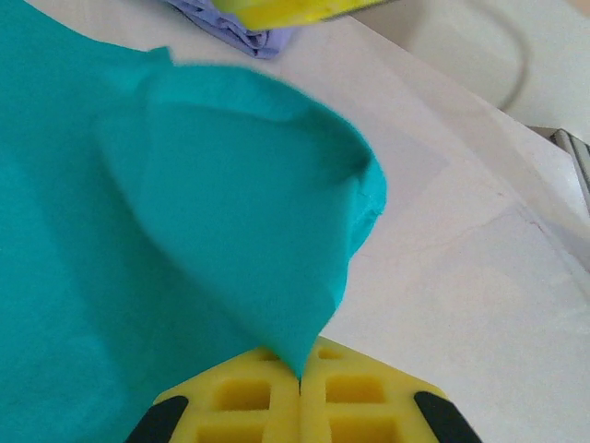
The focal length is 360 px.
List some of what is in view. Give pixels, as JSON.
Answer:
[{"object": "inside-out t-shirt", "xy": [230, 212]}]

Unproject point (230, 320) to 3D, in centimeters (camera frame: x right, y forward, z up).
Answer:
(-2.7, 15.2, -4.2)

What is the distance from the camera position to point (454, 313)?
0.693 ft

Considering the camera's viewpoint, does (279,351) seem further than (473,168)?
No

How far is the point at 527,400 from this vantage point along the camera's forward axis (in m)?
0.195

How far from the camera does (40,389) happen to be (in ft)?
0.385

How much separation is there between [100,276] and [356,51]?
0.335m

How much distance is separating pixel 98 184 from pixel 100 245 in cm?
3.4

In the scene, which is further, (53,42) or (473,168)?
(473,168)

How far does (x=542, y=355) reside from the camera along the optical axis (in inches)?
8.63

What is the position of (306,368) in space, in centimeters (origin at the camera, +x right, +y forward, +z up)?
(0.2, 7.3, -3.0)

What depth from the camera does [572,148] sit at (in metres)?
0.462

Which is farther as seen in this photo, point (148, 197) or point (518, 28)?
point (518, 28)

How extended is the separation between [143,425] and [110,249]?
0.114 metres

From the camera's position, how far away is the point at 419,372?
0.179 metres

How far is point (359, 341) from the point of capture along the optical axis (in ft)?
0.578

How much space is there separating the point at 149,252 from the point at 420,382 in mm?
128

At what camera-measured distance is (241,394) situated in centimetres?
7.3
